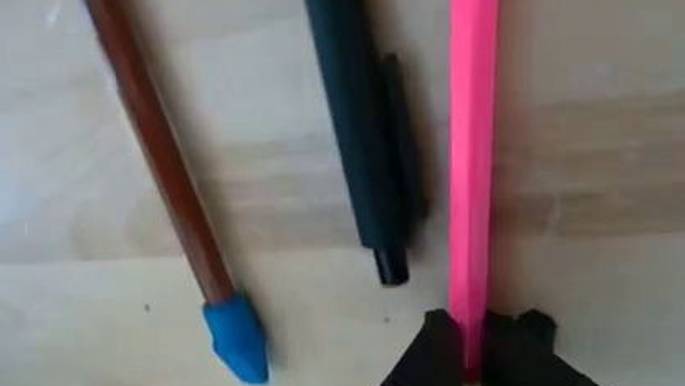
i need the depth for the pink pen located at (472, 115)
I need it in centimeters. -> Estimated at 7.9 cm.
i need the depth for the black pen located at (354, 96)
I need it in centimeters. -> Estimated at 8.7 cm.
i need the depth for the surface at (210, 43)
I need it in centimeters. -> Estimated at 10.7 cm.
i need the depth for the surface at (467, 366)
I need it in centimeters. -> Estimated at 9.0 cm.
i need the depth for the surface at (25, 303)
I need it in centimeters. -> Estimated at 18.8 cm.
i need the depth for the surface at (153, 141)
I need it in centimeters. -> Estimated at 12.1 cm.
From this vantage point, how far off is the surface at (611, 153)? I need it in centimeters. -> The camera is 7.7 cm from the surface at (611, 153).
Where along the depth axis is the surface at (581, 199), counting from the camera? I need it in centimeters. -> Approximately 8.2 cm.
